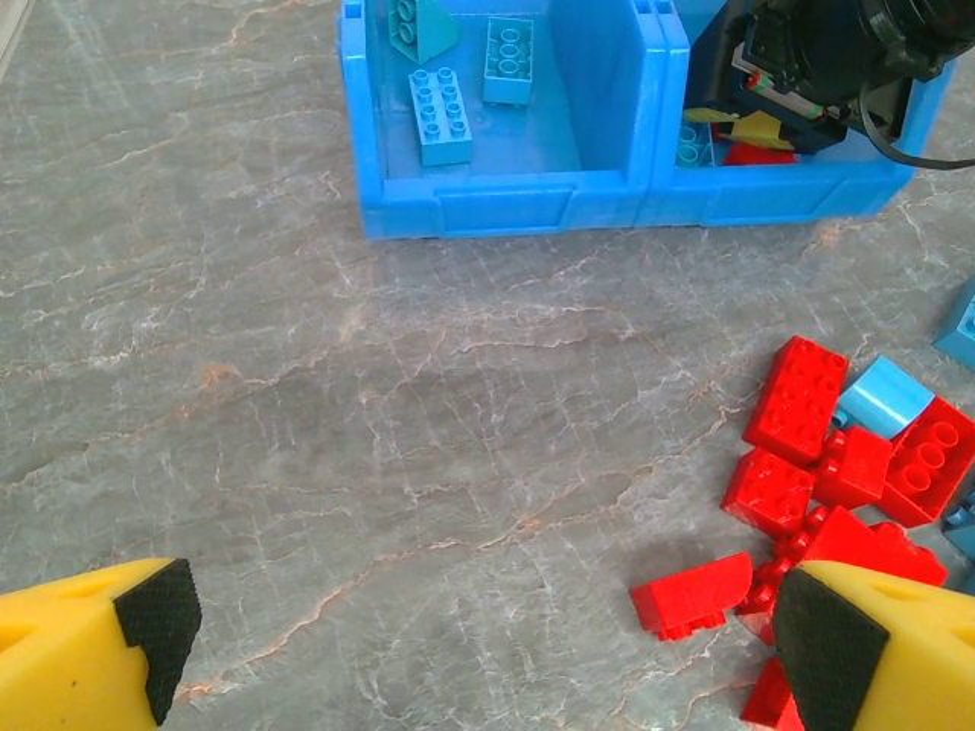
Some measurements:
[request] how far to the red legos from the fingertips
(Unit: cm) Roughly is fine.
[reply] around 27 centimeters
